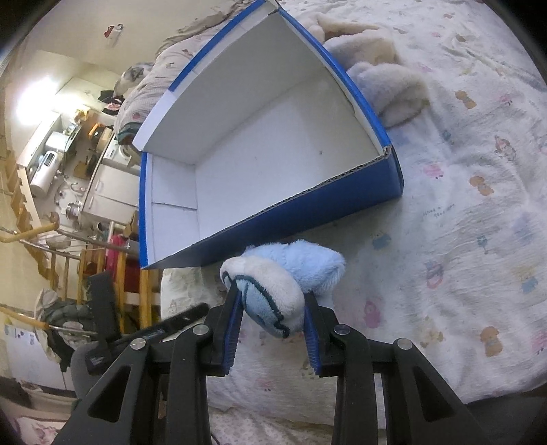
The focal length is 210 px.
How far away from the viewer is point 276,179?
0.270m

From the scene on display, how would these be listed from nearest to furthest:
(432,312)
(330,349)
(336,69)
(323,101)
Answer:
(330,349) < (336,69) < (432,312) < (323,101)

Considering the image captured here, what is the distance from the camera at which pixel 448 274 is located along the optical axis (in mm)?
132

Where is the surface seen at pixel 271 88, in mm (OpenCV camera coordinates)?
(0, -223, 259)

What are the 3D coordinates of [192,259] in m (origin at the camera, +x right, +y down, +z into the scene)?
(-0.105, 0.030, 0.264)

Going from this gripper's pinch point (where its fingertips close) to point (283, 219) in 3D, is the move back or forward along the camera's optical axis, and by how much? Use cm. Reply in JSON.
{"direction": "forward", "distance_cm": 3.2}

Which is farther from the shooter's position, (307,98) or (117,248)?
(117,248)

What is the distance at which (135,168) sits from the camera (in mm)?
2315

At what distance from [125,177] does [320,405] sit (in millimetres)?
3046

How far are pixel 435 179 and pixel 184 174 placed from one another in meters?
0.414

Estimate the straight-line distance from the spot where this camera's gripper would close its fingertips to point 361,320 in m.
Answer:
0.102

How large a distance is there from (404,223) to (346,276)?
3.04 inches

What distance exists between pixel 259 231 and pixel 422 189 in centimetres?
16.3

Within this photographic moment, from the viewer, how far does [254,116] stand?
1.005ft

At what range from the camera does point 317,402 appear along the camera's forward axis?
0.173m

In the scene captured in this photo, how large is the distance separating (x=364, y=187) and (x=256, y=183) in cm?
19.2

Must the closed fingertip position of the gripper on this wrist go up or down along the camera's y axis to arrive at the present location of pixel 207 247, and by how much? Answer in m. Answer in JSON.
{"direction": "up", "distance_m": 0.027}

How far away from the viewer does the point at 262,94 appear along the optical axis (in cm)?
26.9

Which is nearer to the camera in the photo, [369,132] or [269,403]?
[369,132]

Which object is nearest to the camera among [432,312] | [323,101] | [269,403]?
[432,312]

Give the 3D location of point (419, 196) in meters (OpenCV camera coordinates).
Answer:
(0.141, -0.039, 0.163)

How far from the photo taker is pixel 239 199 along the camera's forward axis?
311mm

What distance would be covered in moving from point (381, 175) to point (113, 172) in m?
3.028

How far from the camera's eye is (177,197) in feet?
1.175

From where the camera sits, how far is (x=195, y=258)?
0.854ft

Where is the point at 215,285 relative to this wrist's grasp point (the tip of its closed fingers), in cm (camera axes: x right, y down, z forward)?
(-9.0, 3.9, 18.9)

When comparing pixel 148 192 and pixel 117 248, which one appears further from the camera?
pixel 117 248
